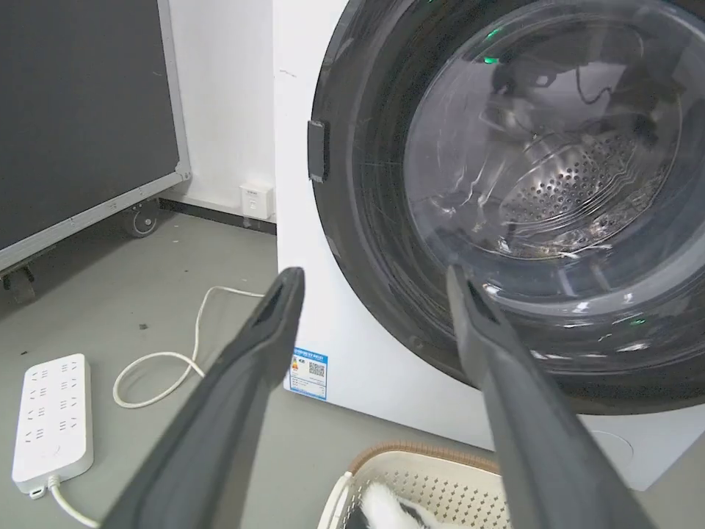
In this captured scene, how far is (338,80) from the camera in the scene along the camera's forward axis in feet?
1.088

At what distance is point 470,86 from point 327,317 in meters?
0.346

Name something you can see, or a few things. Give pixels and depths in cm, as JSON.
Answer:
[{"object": "black wheeled case", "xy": [51, 109], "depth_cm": 74.2}]

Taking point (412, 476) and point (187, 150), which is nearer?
point (412, 476)

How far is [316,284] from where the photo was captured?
496mm

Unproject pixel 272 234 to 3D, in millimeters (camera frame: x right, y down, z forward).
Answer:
(-256, -96, 1173)

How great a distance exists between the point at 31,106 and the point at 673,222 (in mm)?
1051

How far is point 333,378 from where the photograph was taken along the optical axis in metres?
0.587

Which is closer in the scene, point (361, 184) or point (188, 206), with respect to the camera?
point (361, 184)

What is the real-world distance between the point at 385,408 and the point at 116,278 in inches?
30.54

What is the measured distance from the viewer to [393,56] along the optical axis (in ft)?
1.049

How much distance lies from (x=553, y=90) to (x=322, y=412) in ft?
1.919

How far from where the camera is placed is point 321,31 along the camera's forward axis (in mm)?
339

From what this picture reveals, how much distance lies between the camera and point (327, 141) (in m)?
0.361

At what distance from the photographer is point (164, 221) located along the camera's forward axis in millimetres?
1219

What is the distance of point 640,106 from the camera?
12.14 inches

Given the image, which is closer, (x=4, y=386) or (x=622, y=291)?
(x=622, y=291)

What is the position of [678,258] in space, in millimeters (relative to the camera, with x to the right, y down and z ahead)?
(339, -6, 338)
